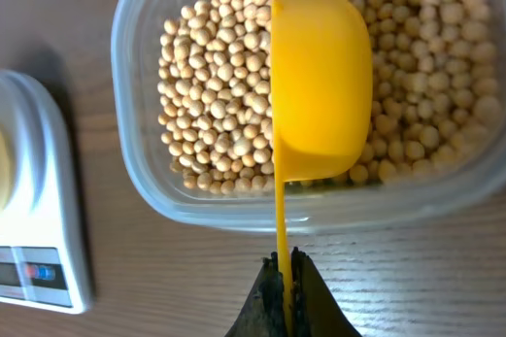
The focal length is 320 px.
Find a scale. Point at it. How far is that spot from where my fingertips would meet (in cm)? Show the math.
Where the fingertips would meet: pixel (279, 289), depth: about 9.5 cm
Scale: pixel (27, 241), depth: about 28.1 cm
Ahead = object depth - fingertip depth = 28.1 - 9.5 = 18.6 cm
Right of the fingertips: about -22.8 cm
Down from the fingertips: about 2.7 cm
Distance = sqrt(ahead^2 + right^2 + down^2) = sqrt(18.6^2 + (-22.8)^2 + 2.7^2) = 29.5 cm
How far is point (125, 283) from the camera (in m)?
0.260
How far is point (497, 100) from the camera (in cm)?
9.2
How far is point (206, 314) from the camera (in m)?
0.224
